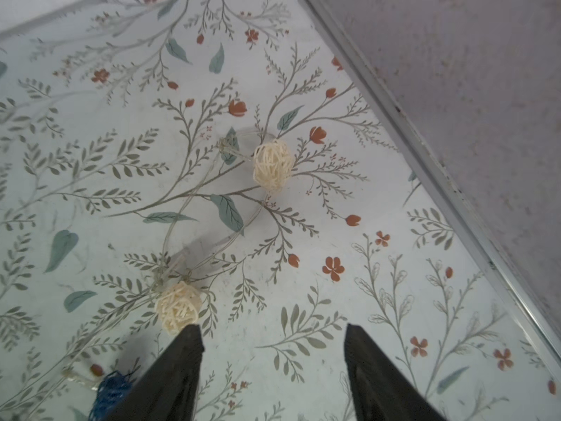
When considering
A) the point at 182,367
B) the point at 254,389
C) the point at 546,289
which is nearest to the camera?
the point at 182,367

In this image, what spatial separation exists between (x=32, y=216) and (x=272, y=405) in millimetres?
226

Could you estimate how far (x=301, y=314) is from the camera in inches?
6.95

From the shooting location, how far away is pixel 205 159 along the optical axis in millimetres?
196

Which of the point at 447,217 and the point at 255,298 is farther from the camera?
the point at 447,217

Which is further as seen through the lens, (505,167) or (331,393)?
(505,167)

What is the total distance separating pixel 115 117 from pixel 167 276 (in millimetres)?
138

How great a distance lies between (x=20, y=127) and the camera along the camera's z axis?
192mm

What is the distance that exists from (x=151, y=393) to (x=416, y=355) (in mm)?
184

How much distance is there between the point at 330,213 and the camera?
0.193m

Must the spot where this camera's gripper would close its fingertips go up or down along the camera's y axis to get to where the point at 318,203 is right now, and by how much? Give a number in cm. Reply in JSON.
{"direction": "up", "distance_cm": 5.4}

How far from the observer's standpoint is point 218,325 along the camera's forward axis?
0.564 ft

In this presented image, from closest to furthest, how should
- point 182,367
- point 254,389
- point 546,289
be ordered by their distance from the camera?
point 182,367
point 254,389
point 546,289

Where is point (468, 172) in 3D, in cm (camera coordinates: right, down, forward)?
(18.7, -3.6, 24.0)

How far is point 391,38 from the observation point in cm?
24.1

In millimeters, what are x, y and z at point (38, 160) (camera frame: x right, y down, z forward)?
(-201, -39, 187)

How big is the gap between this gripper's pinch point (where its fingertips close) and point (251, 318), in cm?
8.4

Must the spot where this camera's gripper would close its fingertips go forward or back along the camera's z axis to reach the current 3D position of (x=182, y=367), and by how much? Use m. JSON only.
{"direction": "back", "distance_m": 0.018}

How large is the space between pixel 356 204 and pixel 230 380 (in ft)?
0.506

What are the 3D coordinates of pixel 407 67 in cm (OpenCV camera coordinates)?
(12.9, -13.6, 24.1)

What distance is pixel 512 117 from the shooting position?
187 mm

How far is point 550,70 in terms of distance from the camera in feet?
0.514

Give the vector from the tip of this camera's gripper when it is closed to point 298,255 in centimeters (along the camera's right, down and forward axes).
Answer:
(1.6, -1.6, 8.9)

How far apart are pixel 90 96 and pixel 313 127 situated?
0.654 ft

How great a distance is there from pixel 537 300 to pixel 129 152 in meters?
0.402

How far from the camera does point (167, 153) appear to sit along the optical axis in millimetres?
195

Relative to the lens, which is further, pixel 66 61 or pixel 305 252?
pixel 66 61
